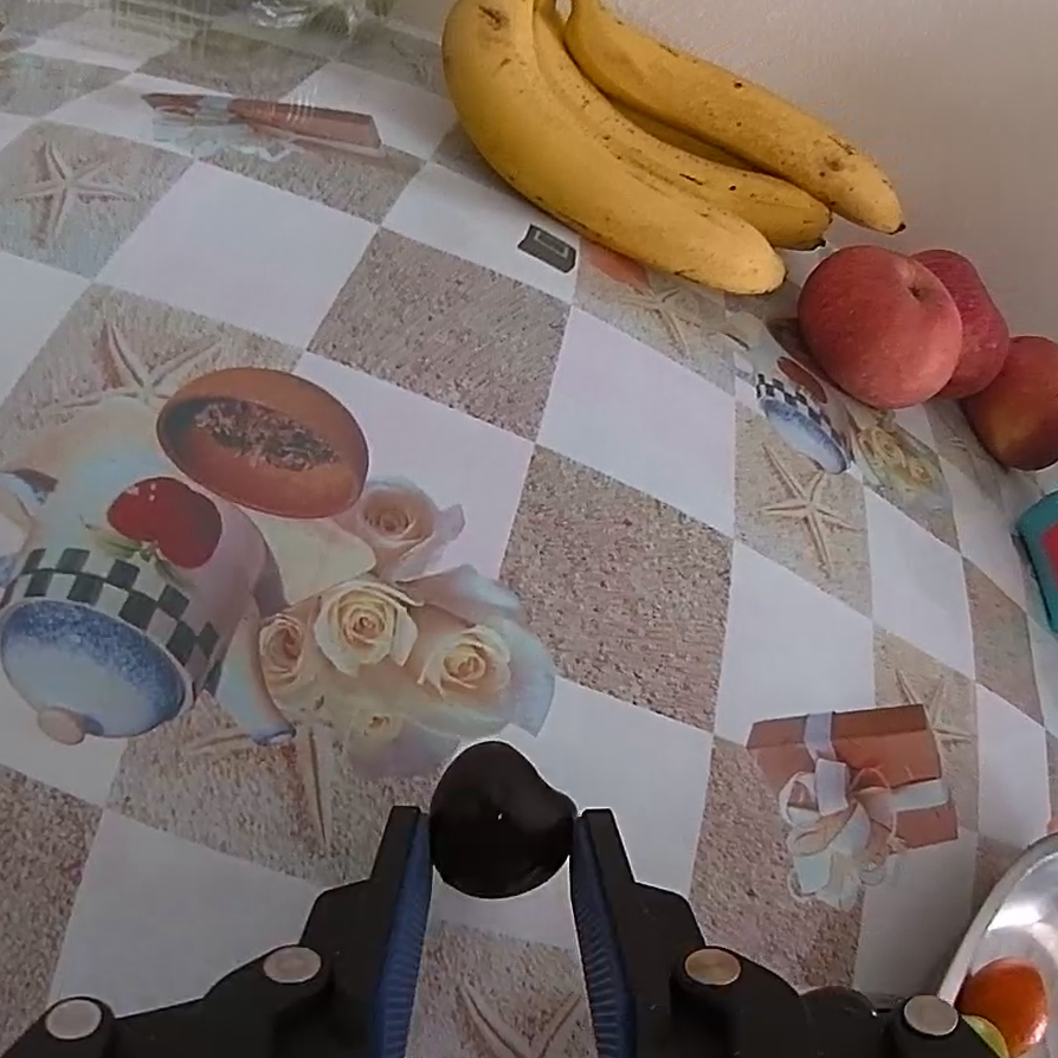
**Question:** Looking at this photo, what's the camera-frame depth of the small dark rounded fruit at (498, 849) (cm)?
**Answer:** Around 11.9 centimetres.

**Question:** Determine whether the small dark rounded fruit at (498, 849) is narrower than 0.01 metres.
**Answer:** No.

